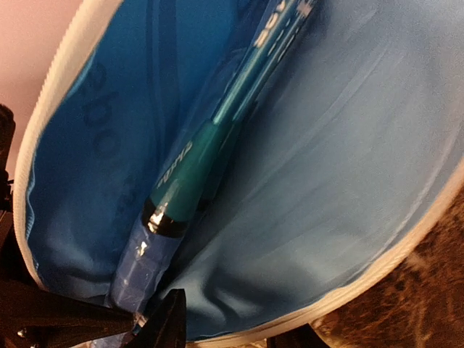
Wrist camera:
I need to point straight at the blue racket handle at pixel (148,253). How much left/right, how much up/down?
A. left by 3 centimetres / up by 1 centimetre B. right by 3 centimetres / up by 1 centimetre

A

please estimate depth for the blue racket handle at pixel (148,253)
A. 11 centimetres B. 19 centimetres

A

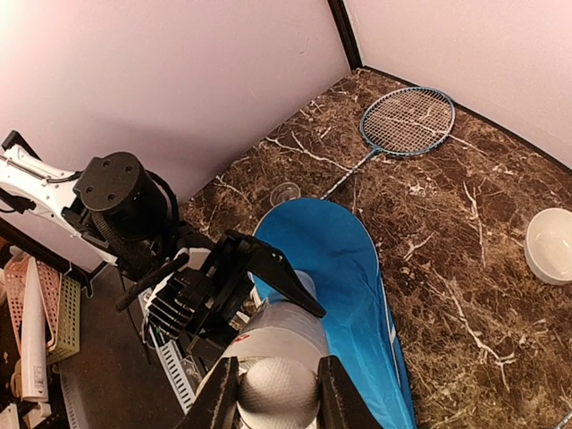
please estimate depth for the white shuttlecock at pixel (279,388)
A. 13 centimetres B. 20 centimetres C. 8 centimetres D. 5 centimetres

C

